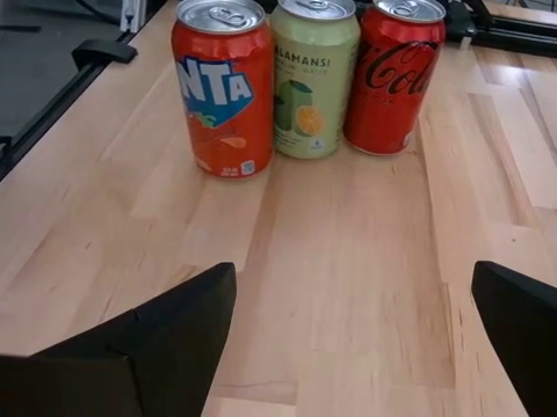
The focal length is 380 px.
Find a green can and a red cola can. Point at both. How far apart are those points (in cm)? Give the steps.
Green can: at (315, 23), depth ≈ 24.8 cm
Red cola can: at (402, 23), depth ≈ 26.2 cm
Difference in the image plane ≈ 6.1 cm
Depth difference = 26.2 − 24.8 = 1.4 cm
Distance = √(difference in the image plane² + depth difference²) = √(6.1² + 1.4²) = 6.3 cm
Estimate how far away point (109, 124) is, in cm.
33.9
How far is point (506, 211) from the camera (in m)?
0.324
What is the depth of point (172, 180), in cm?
30.4
